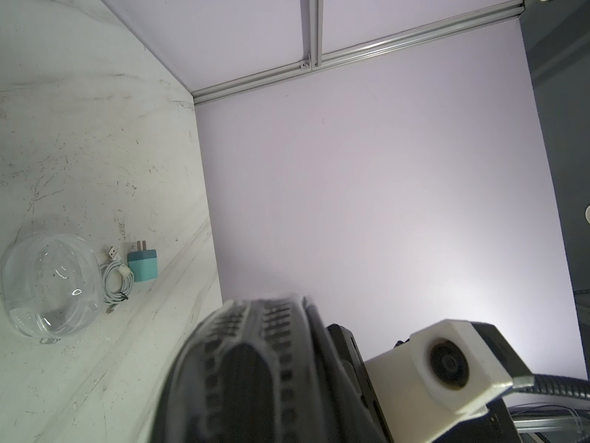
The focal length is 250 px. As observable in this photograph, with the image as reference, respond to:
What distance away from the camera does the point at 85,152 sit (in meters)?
0.337

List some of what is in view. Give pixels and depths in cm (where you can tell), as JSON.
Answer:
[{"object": "clear case", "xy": [48, 284]}, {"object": "blue-green charger", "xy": [143, 265], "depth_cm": 38.5}, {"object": "coiled white cable", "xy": [118, 279]}]

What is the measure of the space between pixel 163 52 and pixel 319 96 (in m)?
0.434

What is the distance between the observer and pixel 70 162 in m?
0.312

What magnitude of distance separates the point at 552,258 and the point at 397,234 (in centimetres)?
38.9

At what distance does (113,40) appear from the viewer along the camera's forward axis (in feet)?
1.400

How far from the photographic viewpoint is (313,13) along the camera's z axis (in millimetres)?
559

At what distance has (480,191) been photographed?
72.4 centimetres

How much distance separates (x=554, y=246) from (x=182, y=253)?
954mm

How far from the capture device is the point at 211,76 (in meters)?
0.725

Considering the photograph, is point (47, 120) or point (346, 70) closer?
point (47, 120)

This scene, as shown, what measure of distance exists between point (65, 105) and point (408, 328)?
883 millimetres

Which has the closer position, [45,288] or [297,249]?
[45,288]

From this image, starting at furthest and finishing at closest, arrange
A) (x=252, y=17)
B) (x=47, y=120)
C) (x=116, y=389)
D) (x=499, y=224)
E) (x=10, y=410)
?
1. (x=499, y=224)
2. (x=252, y=17)
3. (x=116, y=389)
4. (x=47, y=120)
5. (x=10, y=410)

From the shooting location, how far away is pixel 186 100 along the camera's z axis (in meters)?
0.695

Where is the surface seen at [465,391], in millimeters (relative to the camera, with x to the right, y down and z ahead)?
(83, 78, 129)

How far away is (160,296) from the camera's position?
453mm

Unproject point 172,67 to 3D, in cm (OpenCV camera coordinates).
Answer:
(-33.2, -39.0, 64.6)
